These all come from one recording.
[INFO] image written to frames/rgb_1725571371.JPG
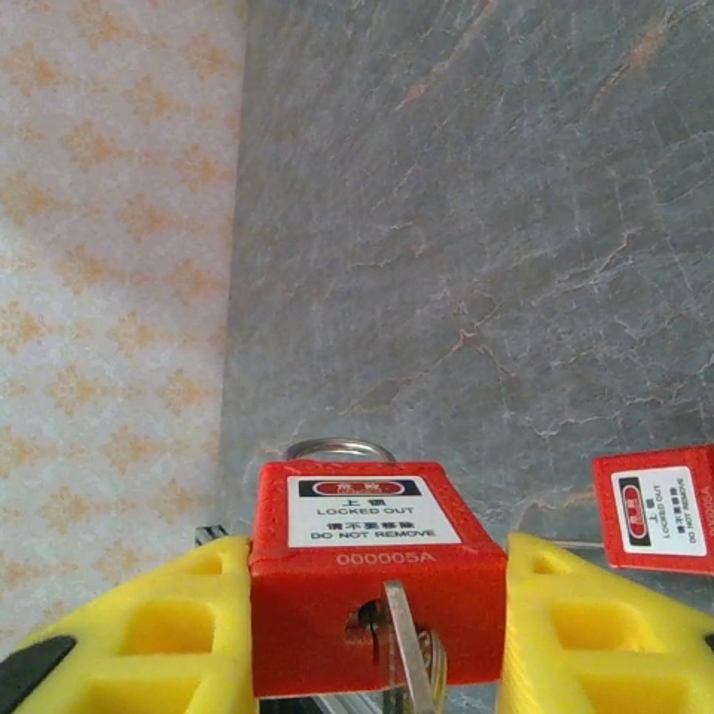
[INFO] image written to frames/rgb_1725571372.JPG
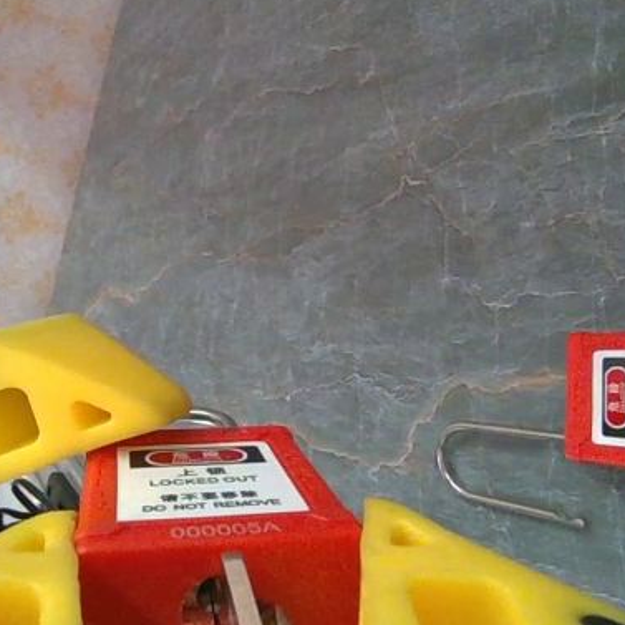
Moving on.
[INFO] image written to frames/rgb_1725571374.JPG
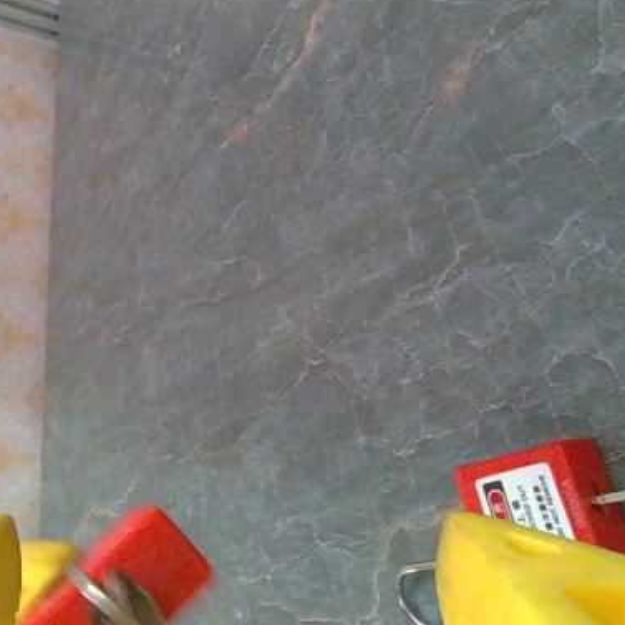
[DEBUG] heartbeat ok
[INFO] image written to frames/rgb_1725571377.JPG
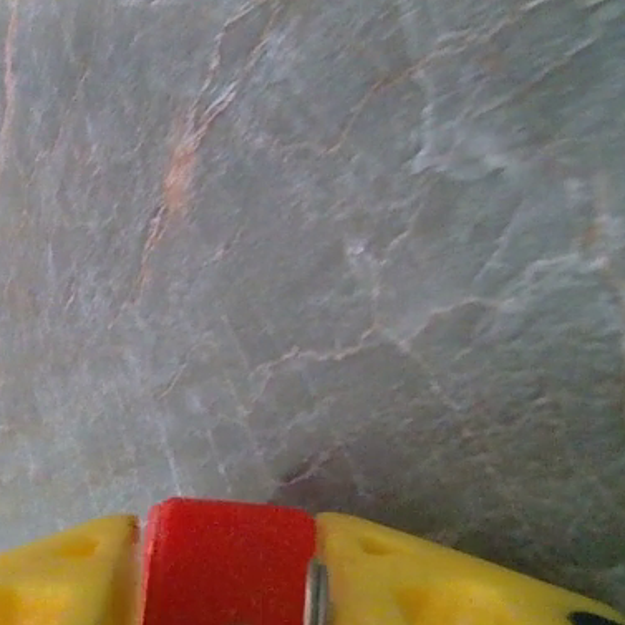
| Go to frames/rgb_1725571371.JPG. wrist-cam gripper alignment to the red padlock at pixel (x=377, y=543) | left: 0cm; up: 1cm |
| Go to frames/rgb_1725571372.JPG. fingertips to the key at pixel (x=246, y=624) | 2cm |
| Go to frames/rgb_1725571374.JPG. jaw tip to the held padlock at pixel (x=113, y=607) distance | 4cm |
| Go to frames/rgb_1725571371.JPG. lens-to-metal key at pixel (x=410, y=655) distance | 7cm |
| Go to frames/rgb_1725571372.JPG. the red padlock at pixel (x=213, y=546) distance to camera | 8cm |
